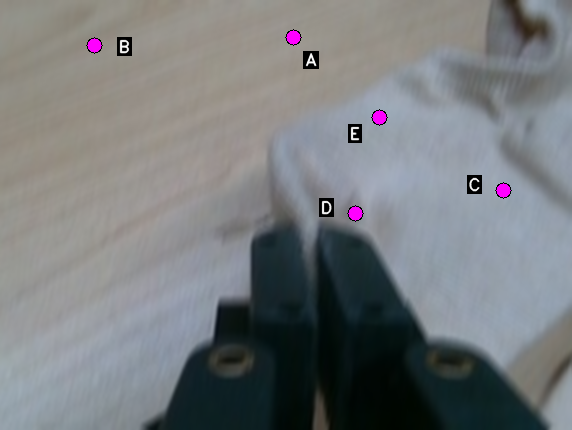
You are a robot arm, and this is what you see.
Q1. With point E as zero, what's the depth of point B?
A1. 34 mm.

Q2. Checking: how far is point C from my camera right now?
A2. 152 mm.

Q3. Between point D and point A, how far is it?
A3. 110 mm.

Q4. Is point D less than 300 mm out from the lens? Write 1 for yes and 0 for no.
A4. 1

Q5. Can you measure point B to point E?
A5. 107 mm.

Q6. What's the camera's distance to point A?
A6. 222 mm.

